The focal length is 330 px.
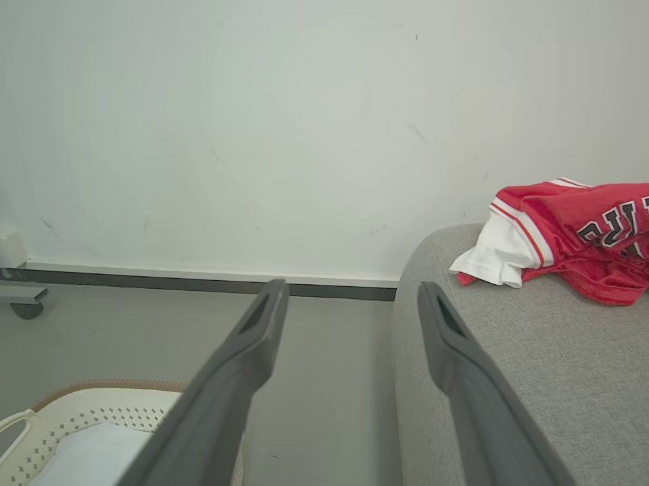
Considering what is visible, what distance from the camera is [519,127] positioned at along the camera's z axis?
64.3 cm

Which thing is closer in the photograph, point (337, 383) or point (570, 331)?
point (570, 331)

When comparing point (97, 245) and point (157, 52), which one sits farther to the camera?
point (97, 245)

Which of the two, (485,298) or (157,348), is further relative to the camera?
(157,348)

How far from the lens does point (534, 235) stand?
1.075 feet

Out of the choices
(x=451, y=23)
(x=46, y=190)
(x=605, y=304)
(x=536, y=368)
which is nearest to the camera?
(x=536, y=368)

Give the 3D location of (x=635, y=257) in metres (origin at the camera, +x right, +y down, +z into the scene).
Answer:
(0.309, 0.013, 0.292)

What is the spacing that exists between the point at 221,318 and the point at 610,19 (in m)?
1.00

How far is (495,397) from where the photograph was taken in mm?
64

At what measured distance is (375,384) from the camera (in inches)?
25.29

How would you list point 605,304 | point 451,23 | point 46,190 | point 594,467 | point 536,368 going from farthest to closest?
point 46,190, point 451,23, point 605,304, point 536,368, point 594,467

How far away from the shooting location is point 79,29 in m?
0.68

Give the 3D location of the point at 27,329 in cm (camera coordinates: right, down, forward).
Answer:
(-70.6, 20.7, 81.0)

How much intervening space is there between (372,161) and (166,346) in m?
0.61

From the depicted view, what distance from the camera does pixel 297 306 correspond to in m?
0.87

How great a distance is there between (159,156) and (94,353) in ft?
1.49

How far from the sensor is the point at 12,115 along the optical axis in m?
0.77

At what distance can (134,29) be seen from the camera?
66.4cm

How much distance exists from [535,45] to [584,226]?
1.512ft

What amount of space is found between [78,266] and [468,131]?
1.04 meters

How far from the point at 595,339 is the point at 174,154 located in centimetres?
80.8

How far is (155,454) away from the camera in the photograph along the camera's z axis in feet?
0.18

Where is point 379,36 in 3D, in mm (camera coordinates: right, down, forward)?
(100, -374, 613)
